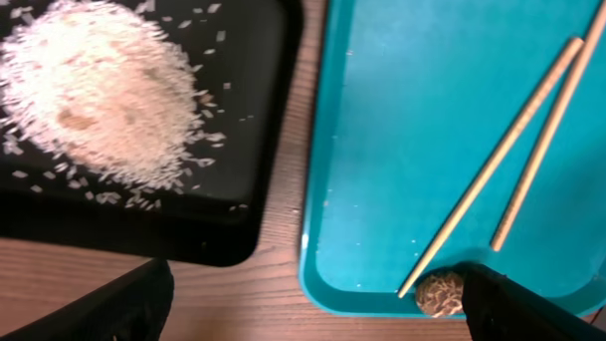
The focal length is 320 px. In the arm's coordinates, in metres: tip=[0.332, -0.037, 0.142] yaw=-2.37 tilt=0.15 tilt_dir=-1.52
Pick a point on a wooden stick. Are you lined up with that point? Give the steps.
Wooden stick: at (569, 52)
Where the gripper would land: (298, 139)
Error right in the picture ≈ 0.188 m
Error up in the picture ≈ 0.063 m
Picture right, in the arm's axes = (cos(yaw), sin(yaw)) = (cos(-2.37), sin(-2.37)) = (-0.717, -0.697)
Picture up, in the arm's axes = (-sin(yaw), cos(yaw)) = (0.697, -0.717)
Move = error right × picture right + error up × picture up = 0.188 × (-0.717, -0.697) + 0.063 × (0.697, -0.717) = (-0.091, -0.176) m
Goal = tip + move = (0.332, -0.037) + (-0.091, -0.176) = (0.241, -0.213) m
Length of the move = √((-0.091)² + (-0.176)²) = 0.198 m
Lined up (within 0.02 m)? 0.198 ≥ 0.02, so no
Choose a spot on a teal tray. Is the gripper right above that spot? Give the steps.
Teal tray: at (443, 48)
Where the gripper would land: (298, 139)
Error right in the picture ≈ 0.100 m
Error up in the picture ≈ 0.064 m
Picture right, in the arm's axes = (cos(yaw), sin(yaw)) = (cos(-2.37), sin(-2.37)) = (-0.717, -0.697)
Picture up, in the arm's axes = (-sin(yaw), cos(yaw)) = (0.697, -0.717)
Move = error right × picture right + error up × picture up = 0.100 × (-0.717, -0.697) + 0.064 × (0.697, -0.717) = (-0.027, -0.116) m
Goal = tip + move = (0.332, -0.037) + (-0.027, -0.116) = (0.305, -0.153) m
Length of the move = √((-0.027)² + (-0.116)²) = 0.119 m
Lined up (within 0.02 m)? 0.119 ≥ 0.02, so no
